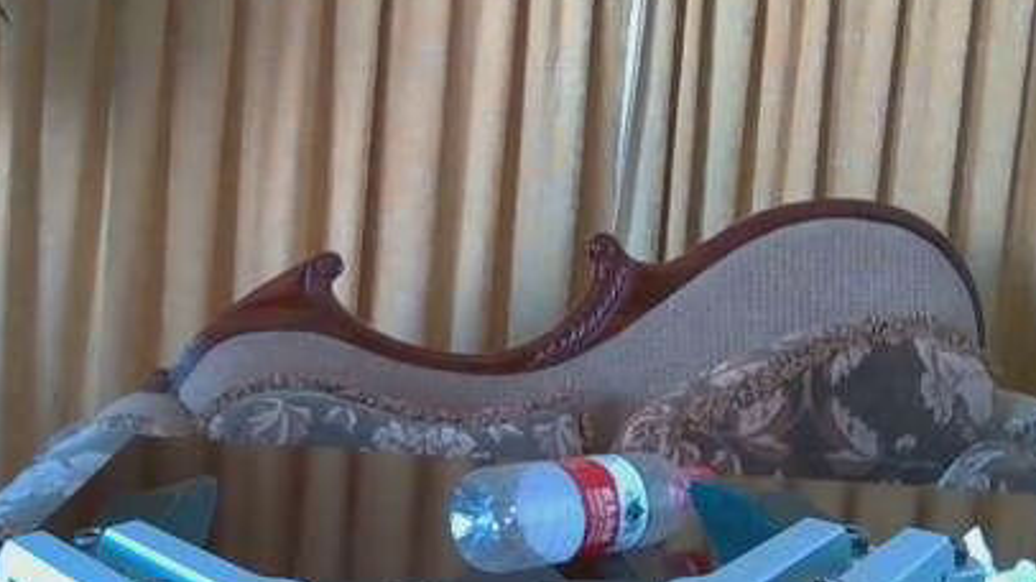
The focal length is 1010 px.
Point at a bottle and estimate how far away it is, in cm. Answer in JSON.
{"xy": [567, 511], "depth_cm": 60.4}
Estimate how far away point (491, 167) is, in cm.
252.9
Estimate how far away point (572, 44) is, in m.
2.497
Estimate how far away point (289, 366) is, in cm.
192.4
